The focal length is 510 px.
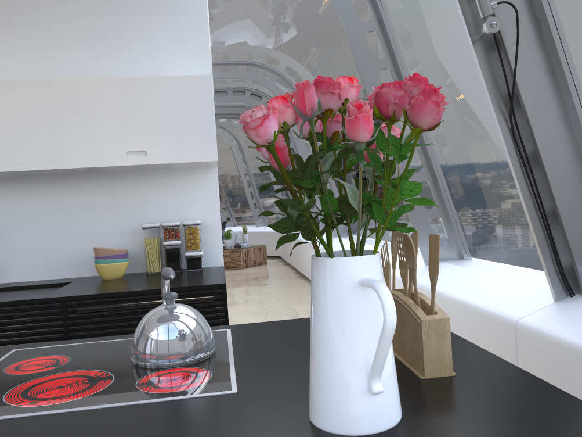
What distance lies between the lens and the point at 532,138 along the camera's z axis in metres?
2.30

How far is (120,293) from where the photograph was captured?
100 inches

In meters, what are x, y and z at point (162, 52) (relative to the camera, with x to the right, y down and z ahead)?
(-0.84, -1.08, 3.34)

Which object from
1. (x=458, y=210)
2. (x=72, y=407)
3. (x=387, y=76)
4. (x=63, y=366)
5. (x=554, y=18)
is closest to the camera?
(x=72, y=407)

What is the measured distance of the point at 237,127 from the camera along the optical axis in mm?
11449

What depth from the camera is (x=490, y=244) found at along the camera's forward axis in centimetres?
349

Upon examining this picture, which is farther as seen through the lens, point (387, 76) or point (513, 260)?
point (387, 76)

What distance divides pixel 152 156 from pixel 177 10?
105cm

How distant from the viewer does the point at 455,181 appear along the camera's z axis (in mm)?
3641

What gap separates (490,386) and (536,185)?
5.27 feet

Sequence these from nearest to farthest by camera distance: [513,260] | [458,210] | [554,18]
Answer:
1. [554,18]
2. [513,260]
3. [458,210]

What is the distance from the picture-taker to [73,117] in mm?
2950

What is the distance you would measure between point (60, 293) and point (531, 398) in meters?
2.35

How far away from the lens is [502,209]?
318 centimetres

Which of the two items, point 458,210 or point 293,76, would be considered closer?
point 458,210

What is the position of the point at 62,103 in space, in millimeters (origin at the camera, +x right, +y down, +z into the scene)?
(-1307, -655, 2939)

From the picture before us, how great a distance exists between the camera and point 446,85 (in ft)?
10.8

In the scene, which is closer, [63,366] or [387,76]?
[63,366]

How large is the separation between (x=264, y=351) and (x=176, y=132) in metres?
1.98

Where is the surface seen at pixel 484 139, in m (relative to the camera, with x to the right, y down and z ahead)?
(1.16, -0.48, 3.09)

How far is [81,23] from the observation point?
3272 mm

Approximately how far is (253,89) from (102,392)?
26.2ft

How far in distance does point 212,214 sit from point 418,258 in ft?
5.98
